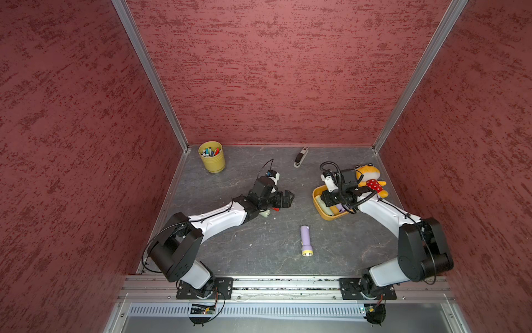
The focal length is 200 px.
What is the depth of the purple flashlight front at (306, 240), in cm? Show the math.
Endpoints: (304, 225), (308, 256)
Real size ≈ 12.7 cm
Size in pixels = √((308 − 304)² + (256 − 225)²) = 31 px
Depth = focal length × real size / size in pixels = 200 × 12.7 / 31 = 81.9 cm
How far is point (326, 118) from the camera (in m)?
1.10
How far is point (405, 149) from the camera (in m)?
1.02
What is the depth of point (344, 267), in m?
0.81
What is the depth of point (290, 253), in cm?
84.1
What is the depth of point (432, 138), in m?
0.85
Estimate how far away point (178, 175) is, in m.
1.14
